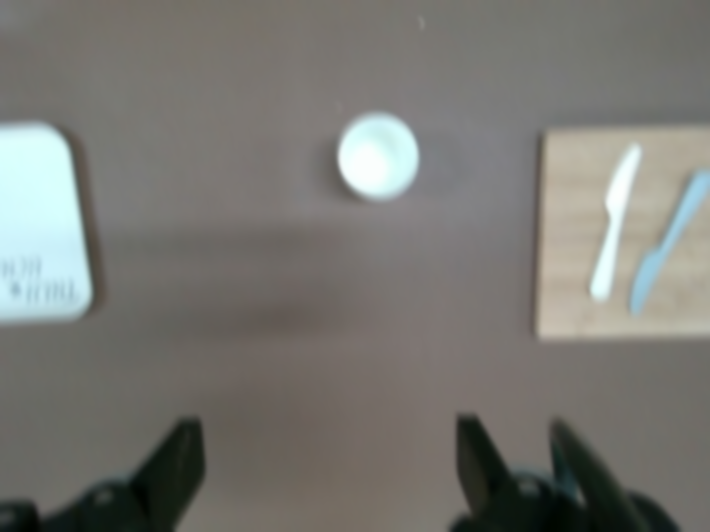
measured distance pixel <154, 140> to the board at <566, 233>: 47.8 centimeters
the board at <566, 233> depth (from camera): 48.4 centimeters
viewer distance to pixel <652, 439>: 53.6 centimeters
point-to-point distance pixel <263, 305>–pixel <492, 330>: 27.5 centimeters
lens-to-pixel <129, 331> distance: 51.7 centimeters
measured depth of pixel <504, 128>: 48.0 centimeters
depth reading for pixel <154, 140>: 48.3 centimeters
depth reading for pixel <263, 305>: 51.1 centimeters
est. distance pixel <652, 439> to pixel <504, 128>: 43.1 centimeters
